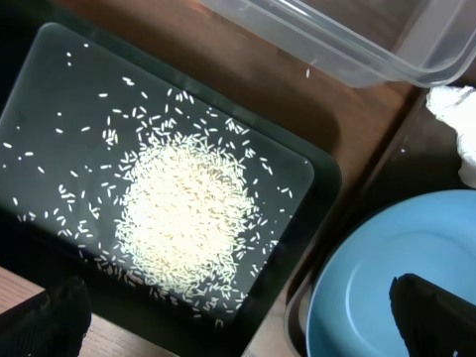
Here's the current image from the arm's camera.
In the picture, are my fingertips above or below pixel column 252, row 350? Above
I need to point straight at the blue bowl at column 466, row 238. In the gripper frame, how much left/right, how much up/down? 7.3 in to the right, then 3.3 in down
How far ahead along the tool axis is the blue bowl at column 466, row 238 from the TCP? 5.5 in
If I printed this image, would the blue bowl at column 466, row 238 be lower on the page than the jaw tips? No
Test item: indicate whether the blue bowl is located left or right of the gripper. Right
